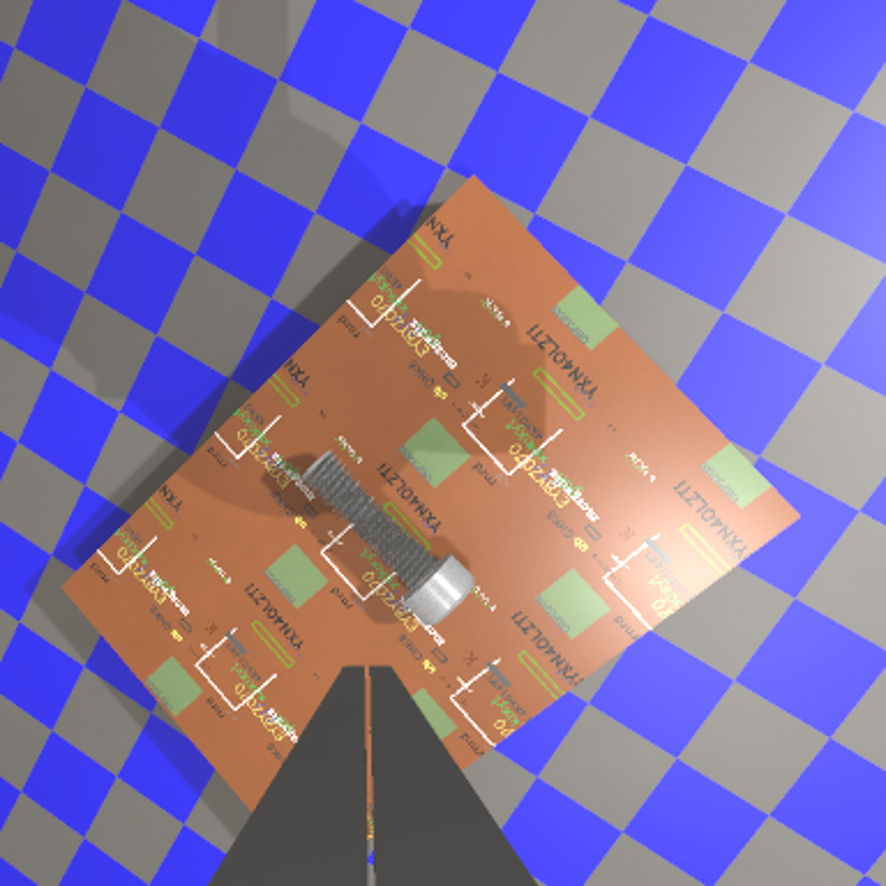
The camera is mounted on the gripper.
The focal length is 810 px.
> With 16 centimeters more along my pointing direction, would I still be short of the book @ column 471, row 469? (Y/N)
N
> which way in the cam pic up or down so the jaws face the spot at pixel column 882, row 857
down
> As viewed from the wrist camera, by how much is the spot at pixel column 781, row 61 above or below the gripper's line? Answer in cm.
up by 10.6 centimeters
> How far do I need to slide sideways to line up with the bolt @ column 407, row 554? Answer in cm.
right by 1.2 centimeters
